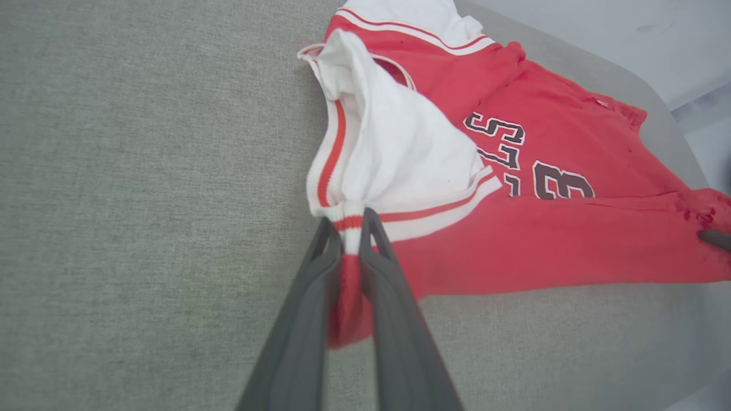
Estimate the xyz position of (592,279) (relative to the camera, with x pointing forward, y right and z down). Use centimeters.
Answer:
(24.2, 20.3, 7.5)

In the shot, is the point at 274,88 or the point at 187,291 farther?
the point at 274,88

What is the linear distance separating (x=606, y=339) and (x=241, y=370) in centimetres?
29.7

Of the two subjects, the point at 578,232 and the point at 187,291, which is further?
the point at 578,232

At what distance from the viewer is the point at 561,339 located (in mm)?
219

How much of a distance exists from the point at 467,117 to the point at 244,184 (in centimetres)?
19.4

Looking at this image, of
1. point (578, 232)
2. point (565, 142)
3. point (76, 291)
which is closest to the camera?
point (76, 291)

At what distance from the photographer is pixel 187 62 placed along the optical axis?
186 millimetres

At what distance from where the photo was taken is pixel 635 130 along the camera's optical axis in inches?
13.96

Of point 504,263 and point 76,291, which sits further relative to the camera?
point 504,263

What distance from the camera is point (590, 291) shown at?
0.24 m

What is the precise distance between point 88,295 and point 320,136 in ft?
0.50

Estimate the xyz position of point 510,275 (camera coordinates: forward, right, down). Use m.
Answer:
(0.207, 0.109, 0.060)

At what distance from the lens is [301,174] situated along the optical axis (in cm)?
18.3

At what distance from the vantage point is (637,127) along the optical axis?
361 mm

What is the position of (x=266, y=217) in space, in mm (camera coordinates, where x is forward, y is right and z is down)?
(167, -58, 13)

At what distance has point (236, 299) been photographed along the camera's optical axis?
0.488 feet

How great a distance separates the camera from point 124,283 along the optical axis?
0.13 metres

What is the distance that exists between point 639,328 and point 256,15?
1.475ft

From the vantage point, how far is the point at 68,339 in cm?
12.1

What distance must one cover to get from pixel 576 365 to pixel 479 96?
242mm

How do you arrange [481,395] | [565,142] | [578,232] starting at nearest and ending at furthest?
[481,395] → [578,232] → [565,142]

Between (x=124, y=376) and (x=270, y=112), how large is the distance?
164 mm
